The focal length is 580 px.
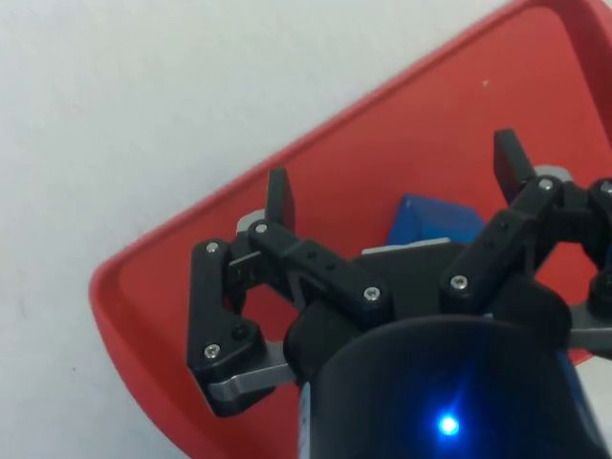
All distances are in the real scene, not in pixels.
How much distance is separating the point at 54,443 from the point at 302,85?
328 mm

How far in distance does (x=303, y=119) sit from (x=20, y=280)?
0.213 m

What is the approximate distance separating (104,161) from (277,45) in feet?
0.408

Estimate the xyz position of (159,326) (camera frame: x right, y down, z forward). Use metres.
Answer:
(-0.103, 0.060, 0.404)

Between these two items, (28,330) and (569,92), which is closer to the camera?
(569,92)

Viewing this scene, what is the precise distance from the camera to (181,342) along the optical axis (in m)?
0.413

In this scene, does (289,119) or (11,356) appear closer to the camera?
(289,119)

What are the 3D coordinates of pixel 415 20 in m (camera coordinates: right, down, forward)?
(0.061, -0.124, 0.330)

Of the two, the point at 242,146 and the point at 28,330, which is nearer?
the point at 242,146

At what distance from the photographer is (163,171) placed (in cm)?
35.8

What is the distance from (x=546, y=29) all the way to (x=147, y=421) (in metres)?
0.382

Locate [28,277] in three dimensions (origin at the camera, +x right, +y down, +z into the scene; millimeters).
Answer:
(-182, 25, 383)

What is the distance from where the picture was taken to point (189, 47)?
32.7 cm

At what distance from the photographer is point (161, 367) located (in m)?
0.401

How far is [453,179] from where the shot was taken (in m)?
0.375

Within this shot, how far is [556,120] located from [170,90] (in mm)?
235

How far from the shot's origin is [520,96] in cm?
35.5

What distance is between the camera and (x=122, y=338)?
15.05 inches

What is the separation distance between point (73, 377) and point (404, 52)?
1.039 ft

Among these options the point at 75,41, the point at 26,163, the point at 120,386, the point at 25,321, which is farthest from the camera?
the point at 120,386

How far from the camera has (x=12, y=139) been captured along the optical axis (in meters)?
0.342

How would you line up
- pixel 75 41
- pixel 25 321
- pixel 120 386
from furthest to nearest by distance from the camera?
pixel 120 386 → pixel 25 321 → pixel 75 41

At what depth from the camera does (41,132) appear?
13.44 inches
